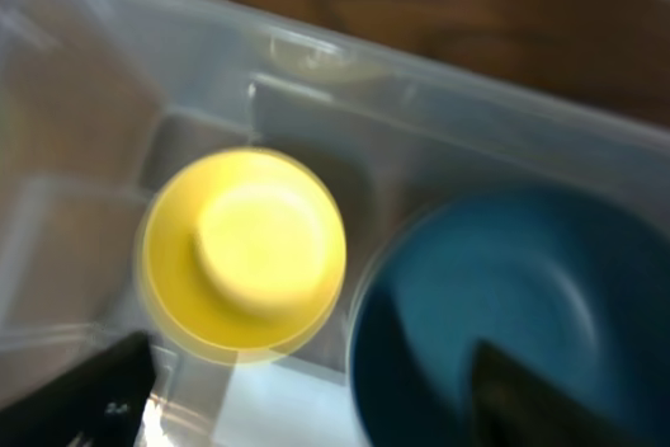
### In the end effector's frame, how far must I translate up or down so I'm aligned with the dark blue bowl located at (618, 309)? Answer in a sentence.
It's 5cm down.

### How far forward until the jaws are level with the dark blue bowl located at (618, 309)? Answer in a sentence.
It's 9cm.

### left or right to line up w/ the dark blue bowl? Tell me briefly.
Right, no doubt.

